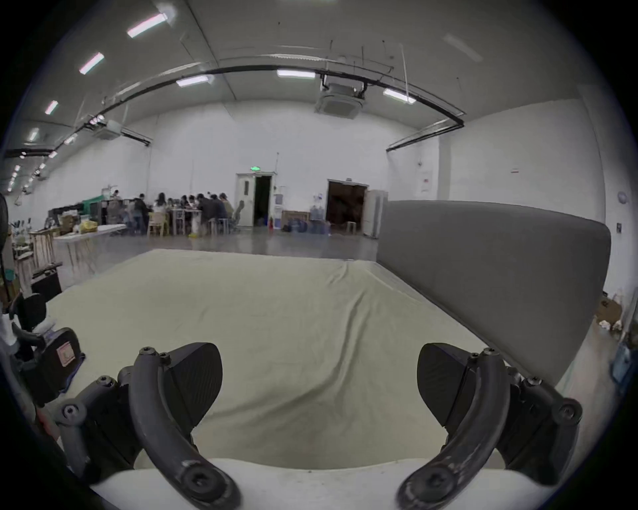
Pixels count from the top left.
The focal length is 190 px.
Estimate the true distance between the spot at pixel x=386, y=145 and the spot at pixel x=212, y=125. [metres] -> 7.26
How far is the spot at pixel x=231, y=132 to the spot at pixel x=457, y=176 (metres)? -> 9.13
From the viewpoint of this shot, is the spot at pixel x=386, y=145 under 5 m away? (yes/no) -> no
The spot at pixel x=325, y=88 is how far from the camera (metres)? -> 2.93
